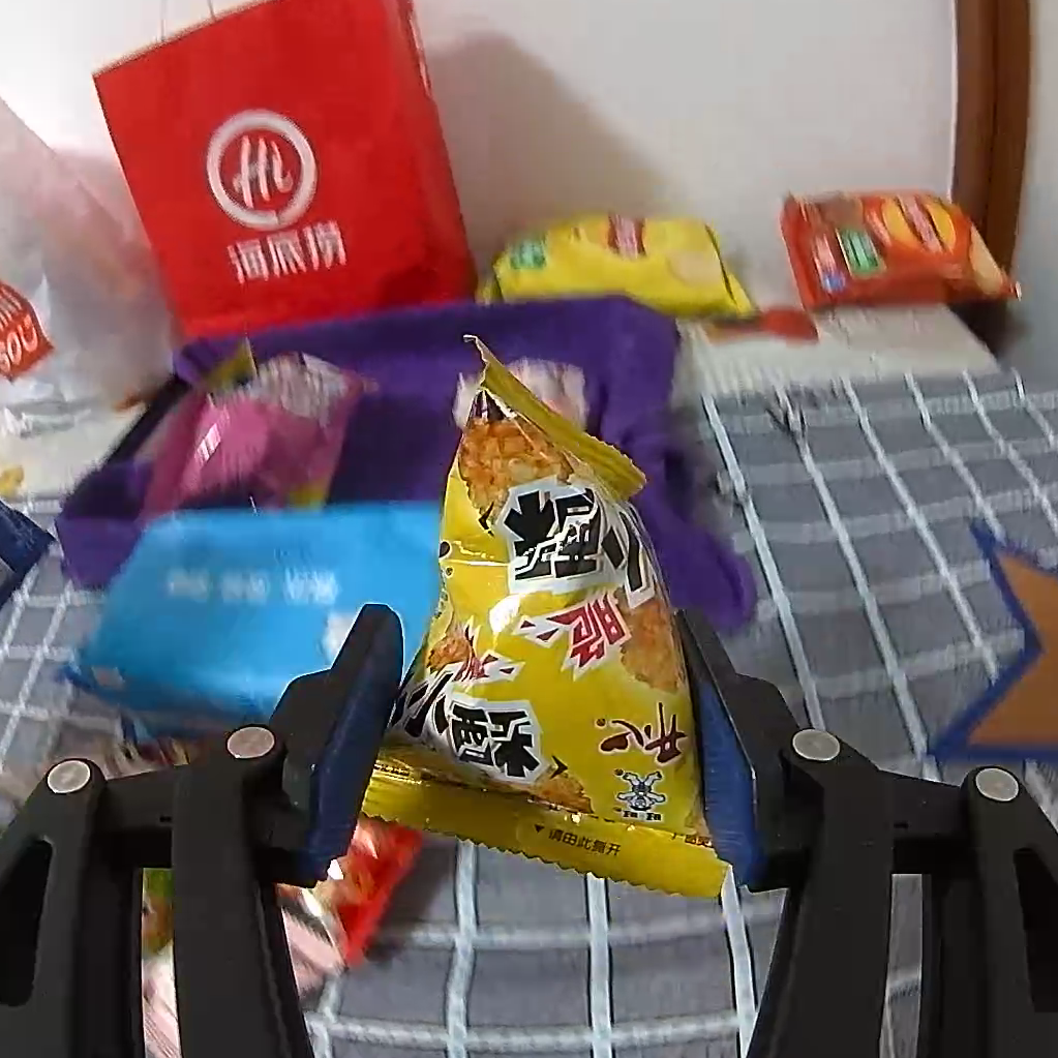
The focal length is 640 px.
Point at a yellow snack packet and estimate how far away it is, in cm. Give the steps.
Pixel: (667, 266)
Edges: (497, 259), (729, 270)
Span in the image = √((729 − 497)² + (270 − 259)²) = 232 px
Physical span ≈ 16.8 cm
Depth = focal length × physical span ÷ span in the image = 640 × 16.8 ÷ 232 = 46.3 cm
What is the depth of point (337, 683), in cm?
9.1
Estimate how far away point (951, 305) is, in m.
0.426
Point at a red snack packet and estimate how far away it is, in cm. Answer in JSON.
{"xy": [857, 247], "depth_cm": 42.0}
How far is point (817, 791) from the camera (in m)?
0.068
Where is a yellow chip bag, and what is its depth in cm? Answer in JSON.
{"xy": [541, 728], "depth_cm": 9.3}
